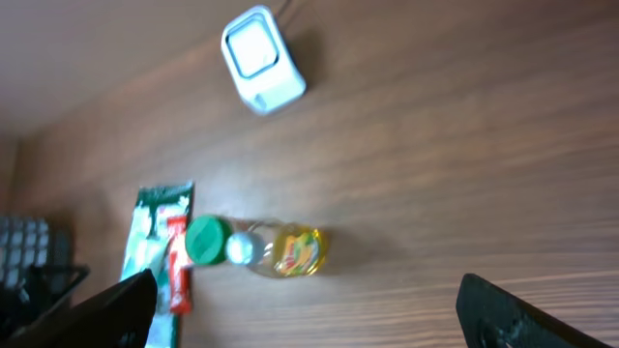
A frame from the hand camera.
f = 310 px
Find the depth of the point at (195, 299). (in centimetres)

48.9

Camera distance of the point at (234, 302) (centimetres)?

45.9

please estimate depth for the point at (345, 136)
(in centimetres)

44.8

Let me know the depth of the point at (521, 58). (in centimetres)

37.4

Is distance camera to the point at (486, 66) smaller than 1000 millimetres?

Yes.

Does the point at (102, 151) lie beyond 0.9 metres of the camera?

No.

